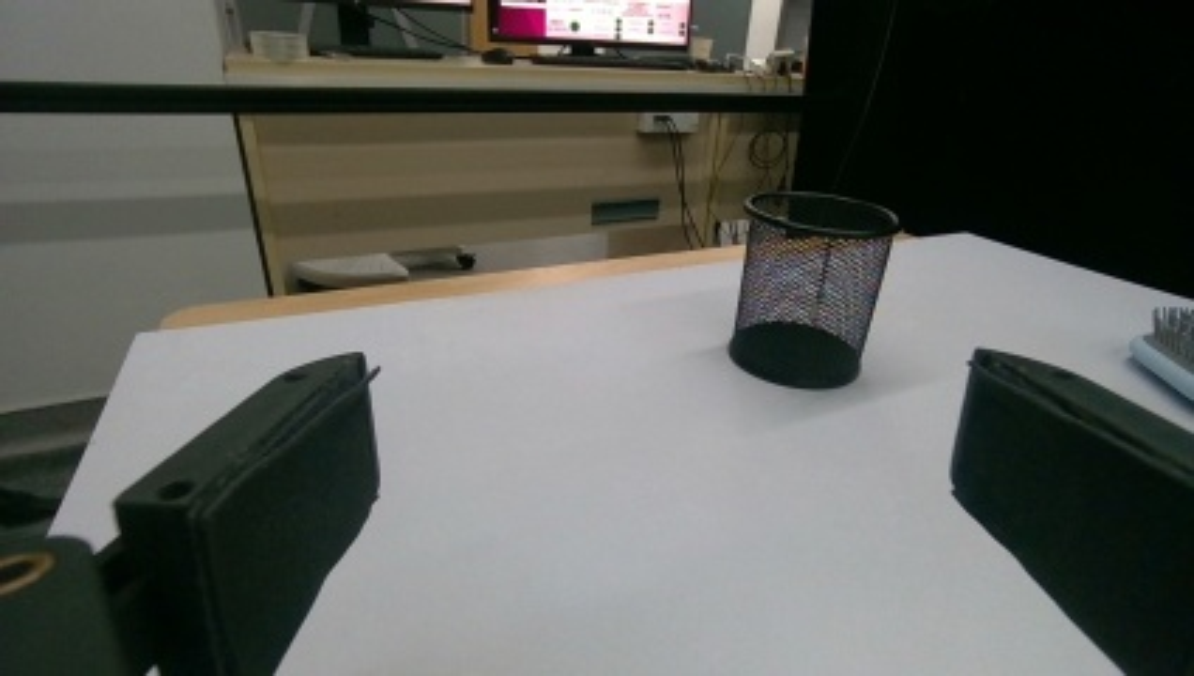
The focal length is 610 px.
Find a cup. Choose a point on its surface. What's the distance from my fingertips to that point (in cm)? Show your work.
Where the fingertips would meet: at (650, 378), depth ≈ 11.4 cm
Cup: at (818, 238), depth ≈ 32.4 cm
Forward = object depth − fingertip depth = 32.4 − 11.4 = 21.0 cm
Right of the fingertips ≈ 10.7 cm
Down from the fingertips ≈ -6.1 cm
Distance = √(forward² + right² + down²) = √(21.0² + 10.7² + (-6.1)²) = 24.3 cm
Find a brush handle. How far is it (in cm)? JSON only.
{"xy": [1155, 359], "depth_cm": 39.5}
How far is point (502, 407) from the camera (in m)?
0.33
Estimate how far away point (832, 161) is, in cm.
151.2
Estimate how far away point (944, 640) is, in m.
0.21
